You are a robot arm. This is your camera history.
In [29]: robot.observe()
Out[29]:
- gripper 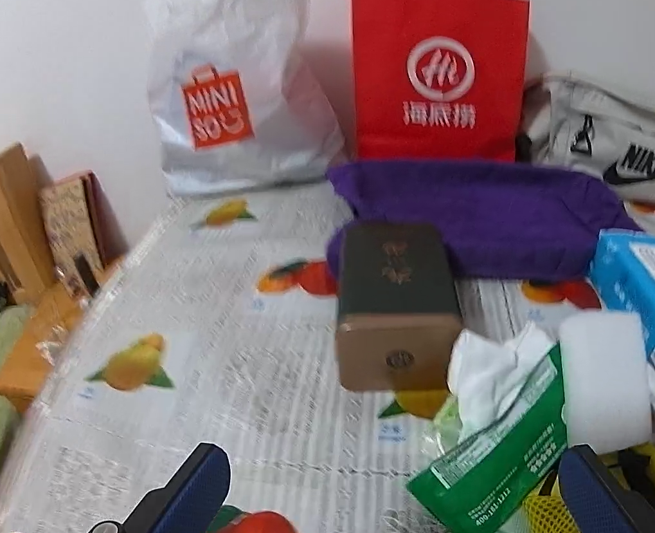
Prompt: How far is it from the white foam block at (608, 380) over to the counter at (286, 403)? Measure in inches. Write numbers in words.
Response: eight inches

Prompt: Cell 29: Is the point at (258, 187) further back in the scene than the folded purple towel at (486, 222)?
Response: yes

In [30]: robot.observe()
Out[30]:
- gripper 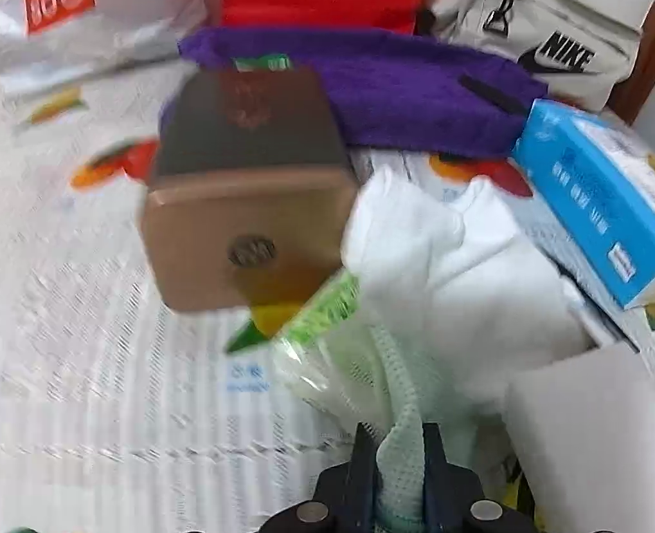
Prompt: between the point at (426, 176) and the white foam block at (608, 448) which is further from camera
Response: the point at (426, 176)

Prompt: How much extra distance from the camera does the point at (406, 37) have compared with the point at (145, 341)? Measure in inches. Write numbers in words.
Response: nine inches

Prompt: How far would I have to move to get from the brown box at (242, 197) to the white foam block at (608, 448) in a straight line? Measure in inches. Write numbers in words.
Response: six inches

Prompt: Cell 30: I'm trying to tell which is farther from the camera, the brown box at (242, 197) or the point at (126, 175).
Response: the point at (126, 175)

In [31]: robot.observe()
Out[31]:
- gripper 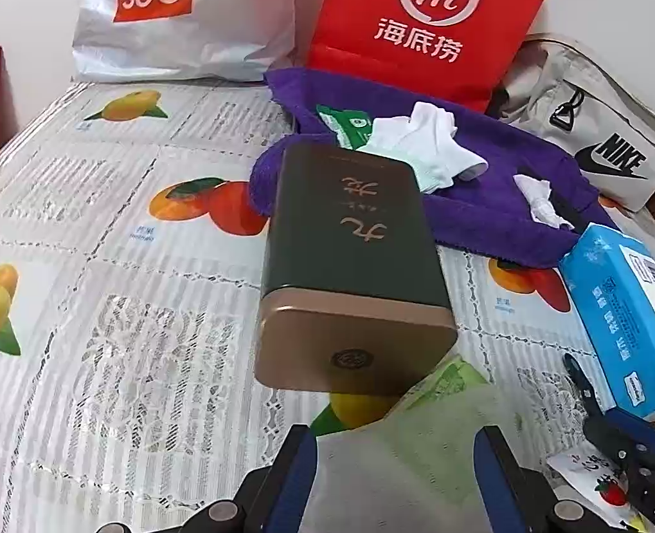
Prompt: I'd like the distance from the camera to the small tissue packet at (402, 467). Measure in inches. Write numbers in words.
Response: six inches

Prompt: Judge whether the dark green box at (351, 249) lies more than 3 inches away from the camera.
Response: yes

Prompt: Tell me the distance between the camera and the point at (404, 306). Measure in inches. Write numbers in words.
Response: six inches

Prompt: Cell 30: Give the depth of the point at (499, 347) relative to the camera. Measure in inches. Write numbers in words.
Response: five inches

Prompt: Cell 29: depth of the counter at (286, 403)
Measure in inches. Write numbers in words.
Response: ten inches

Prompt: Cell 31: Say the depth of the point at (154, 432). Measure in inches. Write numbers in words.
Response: six inches

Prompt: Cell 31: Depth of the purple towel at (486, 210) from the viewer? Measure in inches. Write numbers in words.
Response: ten inches

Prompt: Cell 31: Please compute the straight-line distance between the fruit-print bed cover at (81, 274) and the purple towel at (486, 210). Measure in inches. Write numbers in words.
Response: eleven inches

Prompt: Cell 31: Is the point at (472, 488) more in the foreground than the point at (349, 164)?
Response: yes

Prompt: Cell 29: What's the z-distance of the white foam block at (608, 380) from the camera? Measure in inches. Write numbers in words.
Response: seven inches

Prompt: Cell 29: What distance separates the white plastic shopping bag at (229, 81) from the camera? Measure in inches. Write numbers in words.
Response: seventeen inches

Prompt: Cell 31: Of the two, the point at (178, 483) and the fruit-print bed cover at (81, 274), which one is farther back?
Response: the fruit-print bed cover at (81, 274)

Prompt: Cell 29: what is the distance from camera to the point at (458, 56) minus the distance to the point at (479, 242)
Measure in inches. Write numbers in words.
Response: four inches

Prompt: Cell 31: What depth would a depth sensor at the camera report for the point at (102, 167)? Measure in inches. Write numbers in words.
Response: ten inches

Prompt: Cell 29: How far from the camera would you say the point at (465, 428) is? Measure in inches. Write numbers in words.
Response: seven inches

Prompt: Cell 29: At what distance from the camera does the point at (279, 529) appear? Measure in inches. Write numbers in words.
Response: seven inches

